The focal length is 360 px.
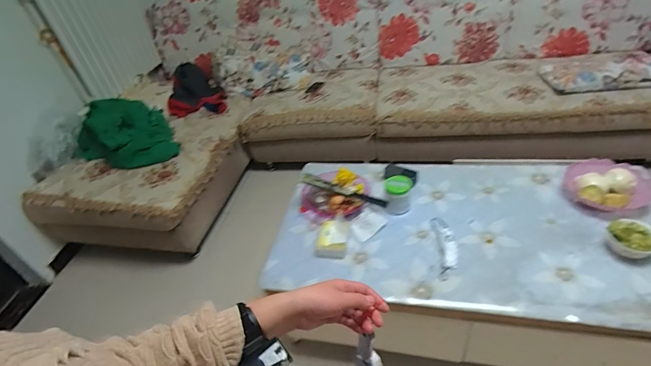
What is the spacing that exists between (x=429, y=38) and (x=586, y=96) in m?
0.895

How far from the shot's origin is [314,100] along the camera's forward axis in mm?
1952

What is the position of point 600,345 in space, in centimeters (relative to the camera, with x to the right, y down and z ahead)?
(74.7, 43.9, 96.6)

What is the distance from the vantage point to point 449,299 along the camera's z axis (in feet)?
3.314

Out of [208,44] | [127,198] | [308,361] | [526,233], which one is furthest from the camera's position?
[208,44]

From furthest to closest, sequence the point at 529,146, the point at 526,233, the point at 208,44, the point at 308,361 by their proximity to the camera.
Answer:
the point at 208,44 > the point at 529,146 > the point at 308,361 > the point at 526,233

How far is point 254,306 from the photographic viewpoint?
1.508ft

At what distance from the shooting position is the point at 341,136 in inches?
76.39

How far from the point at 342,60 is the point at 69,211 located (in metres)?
1.662

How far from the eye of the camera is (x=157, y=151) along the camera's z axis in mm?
1613

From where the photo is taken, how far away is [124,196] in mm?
1513

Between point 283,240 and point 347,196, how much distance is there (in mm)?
273

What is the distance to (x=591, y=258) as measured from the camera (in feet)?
3.415

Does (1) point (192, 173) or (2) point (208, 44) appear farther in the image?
(2) point (208, 44)

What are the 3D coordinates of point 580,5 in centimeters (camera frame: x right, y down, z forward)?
(139.7, -97.4, 195.6)

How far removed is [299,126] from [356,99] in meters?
0.336

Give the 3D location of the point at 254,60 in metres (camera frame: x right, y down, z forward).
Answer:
(-0.423, -0.733, 2.134)

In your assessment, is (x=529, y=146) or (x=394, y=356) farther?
(x=529, y=146)

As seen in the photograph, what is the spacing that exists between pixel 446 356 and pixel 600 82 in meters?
1.433

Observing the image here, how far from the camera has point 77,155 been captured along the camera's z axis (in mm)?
1705

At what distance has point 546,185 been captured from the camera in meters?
1.281

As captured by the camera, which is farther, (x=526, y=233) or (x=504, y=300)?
(x=526, y=233)

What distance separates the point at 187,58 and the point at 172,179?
3.354 feet
